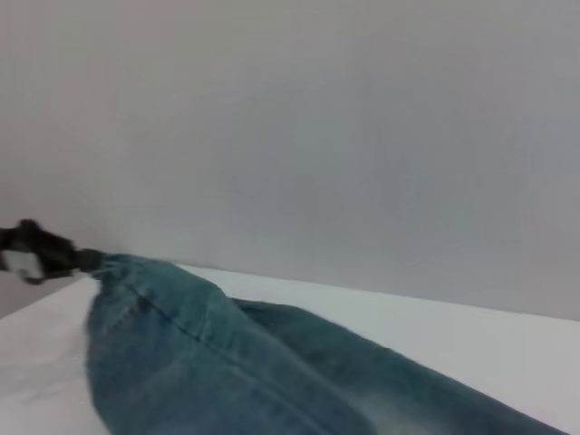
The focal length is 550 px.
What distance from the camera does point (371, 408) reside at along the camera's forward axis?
0.42 metres

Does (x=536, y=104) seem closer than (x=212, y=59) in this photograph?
Yes

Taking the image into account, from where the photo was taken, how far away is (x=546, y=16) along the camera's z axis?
379 millimetres

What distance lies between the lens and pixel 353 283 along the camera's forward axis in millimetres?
625

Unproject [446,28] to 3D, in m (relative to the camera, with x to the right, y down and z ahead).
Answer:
(0.116, -0.147, 0.426)

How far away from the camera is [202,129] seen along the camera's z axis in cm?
68.8

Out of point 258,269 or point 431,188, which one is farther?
point 258,269

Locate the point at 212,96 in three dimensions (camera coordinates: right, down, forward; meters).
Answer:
(-0.098, -0.145, 0.650)

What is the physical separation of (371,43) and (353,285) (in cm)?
27.4

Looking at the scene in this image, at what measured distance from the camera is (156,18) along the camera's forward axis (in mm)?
658

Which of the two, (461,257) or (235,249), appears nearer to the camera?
(461,257)

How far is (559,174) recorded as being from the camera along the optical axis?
1.375 feet

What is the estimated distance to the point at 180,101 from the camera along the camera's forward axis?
69.4 centimetres

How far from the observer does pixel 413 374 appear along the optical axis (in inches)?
17.44

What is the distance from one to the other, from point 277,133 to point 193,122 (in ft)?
0.48

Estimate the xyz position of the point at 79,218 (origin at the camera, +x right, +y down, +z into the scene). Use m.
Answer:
(-0.402, -0.001, 1.027)

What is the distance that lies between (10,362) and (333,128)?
0.51m

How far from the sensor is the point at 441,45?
43.4cm

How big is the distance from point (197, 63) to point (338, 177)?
224 mm

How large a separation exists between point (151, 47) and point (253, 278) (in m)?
0.32

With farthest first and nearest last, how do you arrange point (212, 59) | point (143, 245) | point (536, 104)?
point (143, 245)
point (212, 59)
point (536, 104)

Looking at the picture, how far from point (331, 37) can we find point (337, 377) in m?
0.30

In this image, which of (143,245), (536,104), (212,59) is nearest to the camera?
(536,104)
